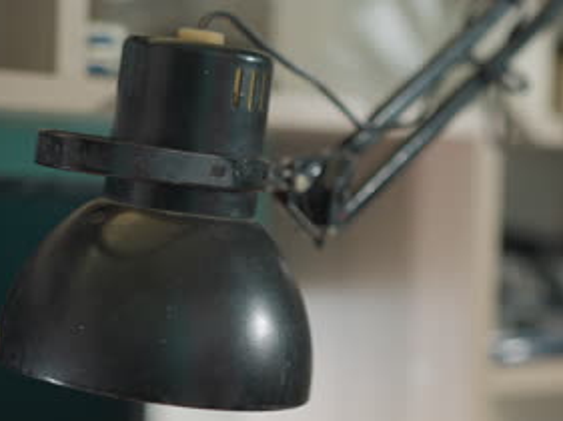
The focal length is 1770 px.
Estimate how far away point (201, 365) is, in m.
0.869
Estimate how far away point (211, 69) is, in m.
0.898
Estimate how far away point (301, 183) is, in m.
1.040
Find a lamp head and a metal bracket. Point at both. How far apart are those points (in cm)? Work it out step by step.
Lamp head: at (167, 249), depth ≈ 87.9 cm
Metal bracket: at (147, 163), depth ≈ 88.0 cm
Offset across the image ≈ 4.4 cm
Depth offset = 88.0 - 87.9 = 0.1 cm
Straight-line distance = √(offset across the image² + depth offset²) = √(4.4² + 0.1²) = 4.4 cm
